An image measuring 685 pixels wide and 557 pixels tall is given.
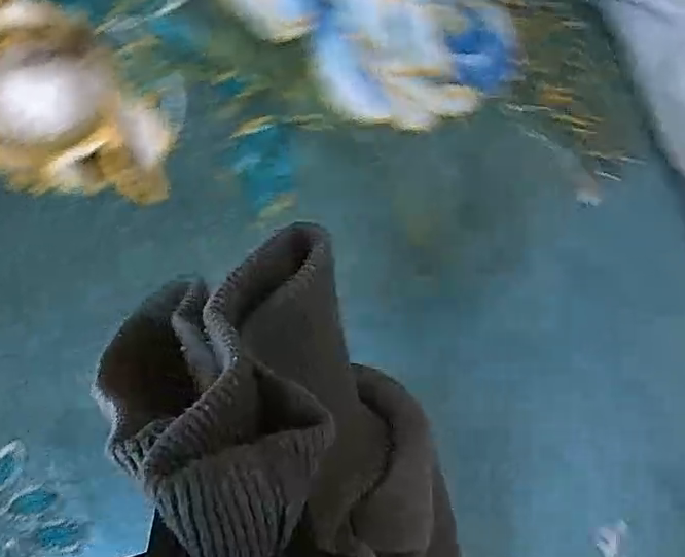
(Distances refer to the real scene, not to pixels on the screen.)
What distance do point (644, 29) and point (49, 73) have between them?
0.454 meters

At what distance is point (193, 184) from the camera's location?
10.86 inches

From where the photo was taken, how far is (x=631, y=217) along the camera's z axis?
440 millimetres

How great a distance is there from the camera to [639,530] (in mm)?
378

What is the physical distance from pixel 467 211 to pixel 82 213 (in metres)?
0.206

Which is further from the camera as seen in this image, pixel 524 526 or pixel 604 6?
pixel 604 6

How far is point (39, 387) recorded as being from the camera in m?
0.225

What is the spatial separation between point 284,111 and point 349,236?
0.229ft

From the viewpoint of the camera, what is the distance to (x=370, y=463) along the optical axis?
0.430ft

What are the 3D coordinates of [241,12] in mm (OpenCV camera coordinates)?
(-48, -141, 310)

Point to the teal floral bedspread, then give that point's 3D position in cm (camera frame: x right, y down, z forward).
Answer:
[484, 339], at (7.8, 3.2, 33.8)

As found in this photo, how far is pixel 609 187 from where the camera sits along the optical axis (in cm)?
43.3

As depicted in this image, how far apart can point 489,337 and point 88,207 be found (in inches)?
8.49

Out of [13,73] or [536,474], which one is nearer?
[13,73]

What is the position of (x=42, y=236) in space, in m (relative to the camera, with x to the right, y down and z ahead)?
(-0.122, -0.019, 0.239)

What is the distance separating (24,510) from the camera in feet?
0.689

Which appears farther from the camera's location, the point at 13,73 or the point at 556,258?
the point at 556,258

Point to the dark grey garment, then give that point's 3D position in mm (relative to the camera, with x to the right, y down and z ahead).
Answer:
(258, 421), at (-15, 25, 109)

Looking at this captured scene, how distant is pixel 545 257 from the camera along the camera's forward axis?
377 mm
